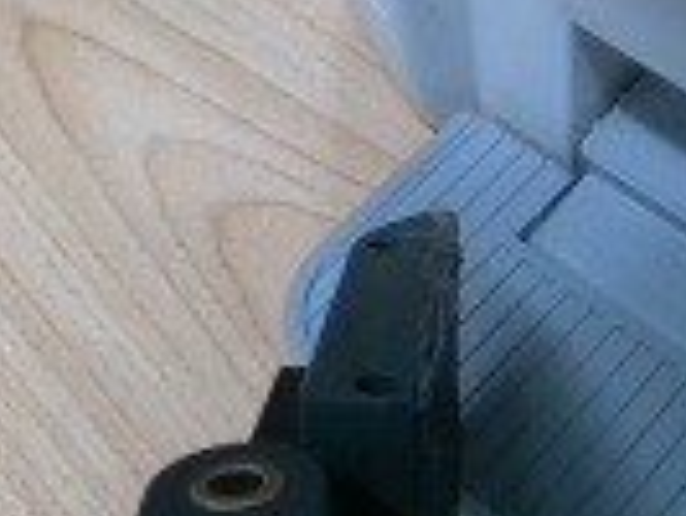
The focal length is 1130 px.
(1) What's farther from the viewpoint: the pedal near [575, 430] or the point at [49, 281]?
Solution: point at [49, 281]
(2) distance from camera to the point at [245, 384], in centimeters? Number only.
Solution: 13.0
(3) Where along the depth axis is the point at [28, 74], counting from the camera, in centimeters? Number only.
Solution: 16.1
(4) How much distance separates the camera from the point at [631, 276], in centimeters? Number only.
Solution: 10.8
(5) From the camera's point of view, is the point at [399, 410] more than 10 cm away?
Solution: no
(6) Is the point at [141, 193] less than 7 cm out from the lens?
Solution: no
